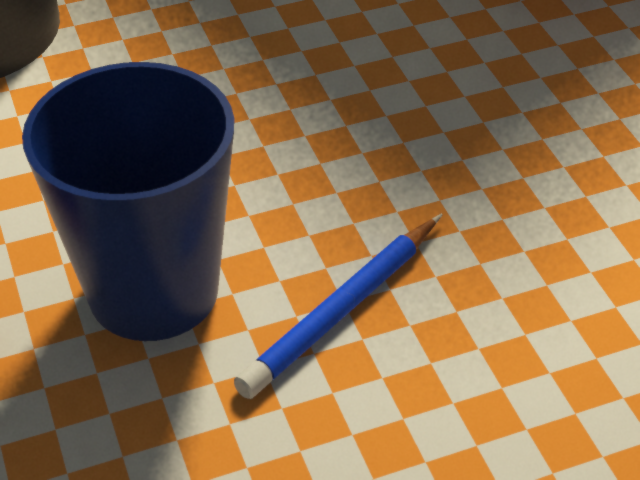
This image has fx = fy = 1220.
Prompt: What depth would a depth sensor at the camera report for the cup @ x=129, y=149? A rough figure will do.
Response: 49 centimeters.

Prompt: Who's closer to the camera, the pen @ x=330, y=311 or the spot at x=263, y=52?
Response: The pen @ x=330, y=311 is nearer the lens.

Prompt: How far is the spot at x=4, y=9 from where the picture was taken? A rough figure will do.
Response: 58 centimeters, roughly.

Prompt: How much distance lies between the pen @ x=330, y=311 and the cup @ x=129, y=149, point to point? A rough figure will do.
Response: About 10 centimeters apart.

Prompt: How far into the scene is the spot at x=169, y=246, counting from the camera? A rough figure will do.
Response: Its depth is about 44 centimeters.

Prompt: Could you tell me how far apart the spot at x=160, y=238 and the spot at x=178, y=124 really are? A rough figure will do.
Response: Somewhere around 6 centimeters.

